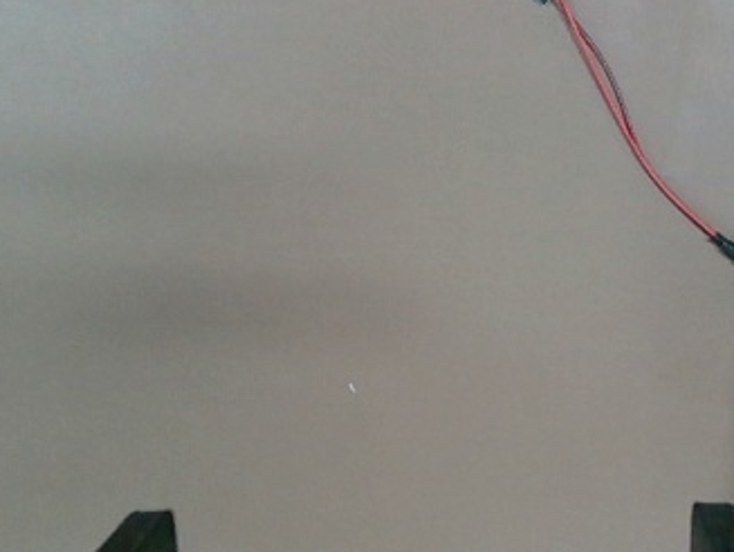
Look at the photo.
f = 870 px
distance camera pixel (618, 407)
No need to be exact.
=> The depth is 0.59 meters.
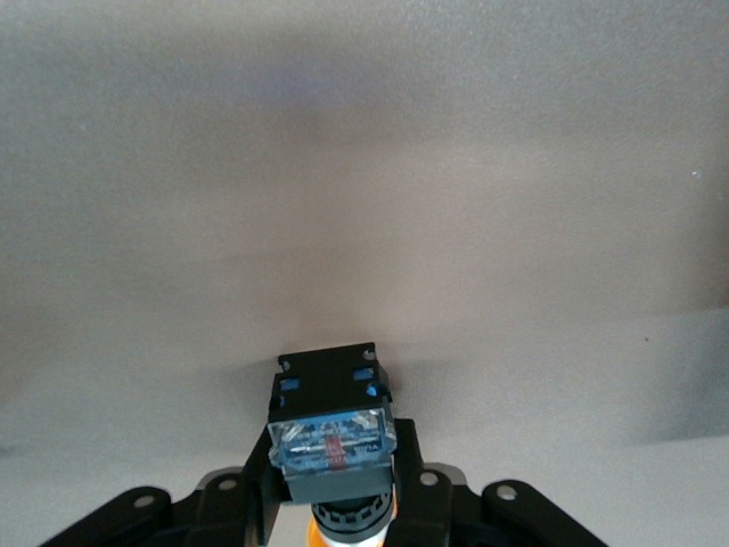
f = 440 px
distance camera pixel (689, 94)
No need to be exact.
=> The depth is 0.11 meters.
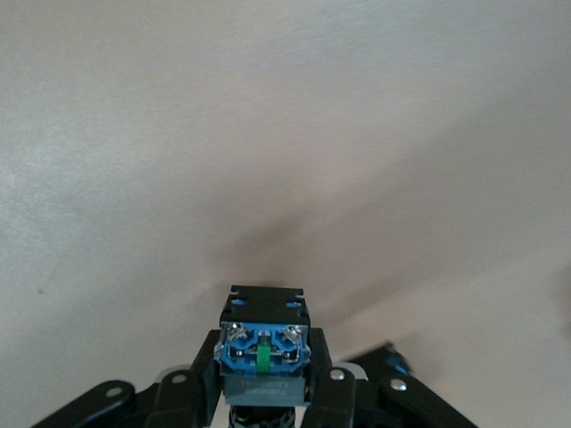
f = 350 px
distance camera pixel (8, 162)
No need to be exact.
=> The depth is 0.15 meters.
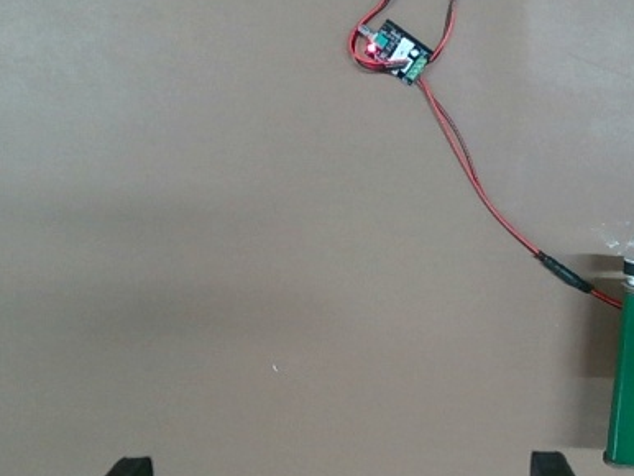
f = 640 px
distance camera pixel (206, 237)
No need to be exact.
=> The depth is 0.59 meters.
